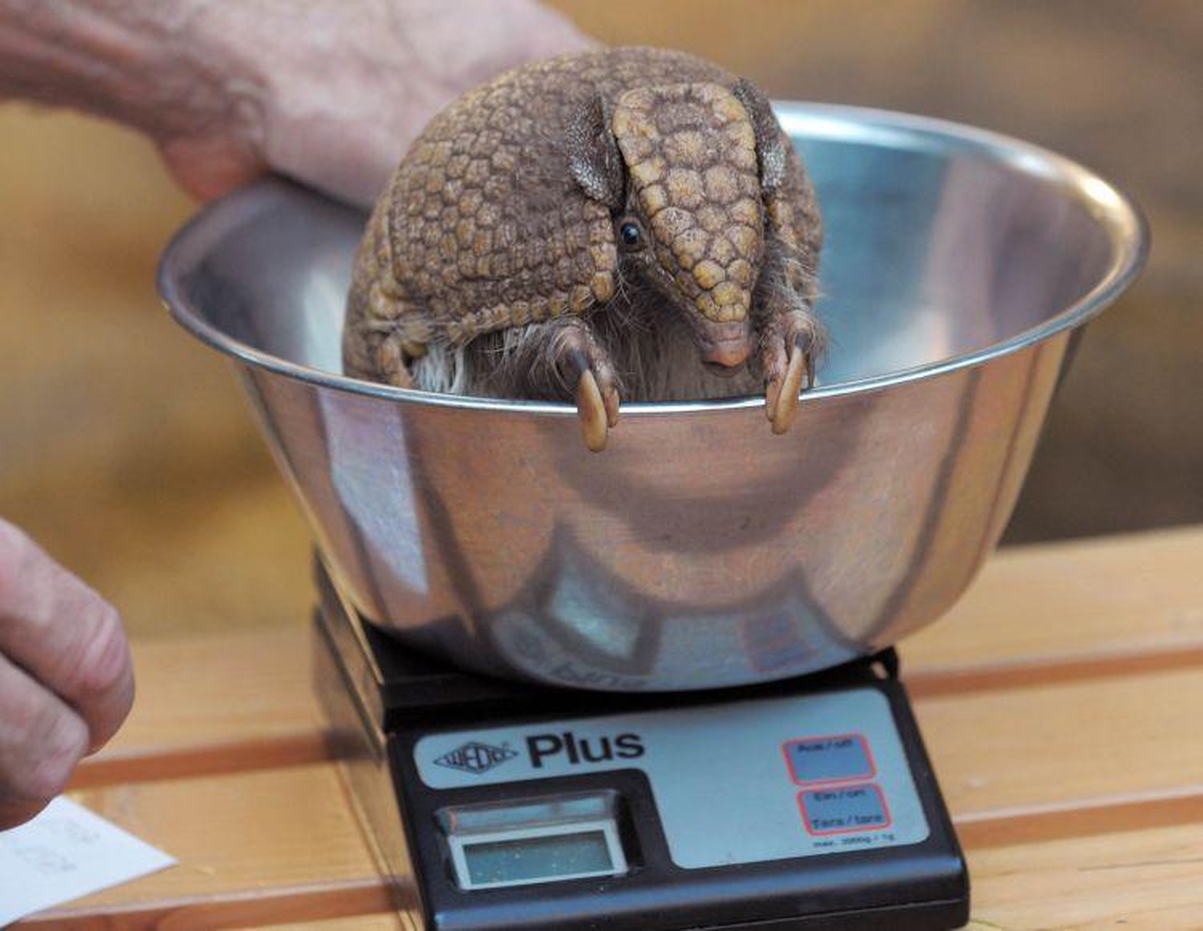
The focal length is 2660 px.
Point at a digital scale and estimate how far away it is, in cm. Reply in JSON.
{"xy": [637, 798], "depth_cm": 67.9}
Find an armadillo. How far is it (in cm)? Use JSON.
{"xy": [594, 244], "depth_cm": 64.0}
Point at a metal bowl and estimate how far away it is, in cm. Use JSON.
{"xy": [688, 474], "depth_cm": 62.9}
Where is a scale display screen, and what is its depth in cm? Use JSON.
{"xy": [534, 841], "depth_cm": 67.0}
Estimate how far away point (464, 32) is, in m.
0.866
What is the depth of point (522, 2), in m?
0.870
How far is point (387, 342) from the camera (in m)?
0.702
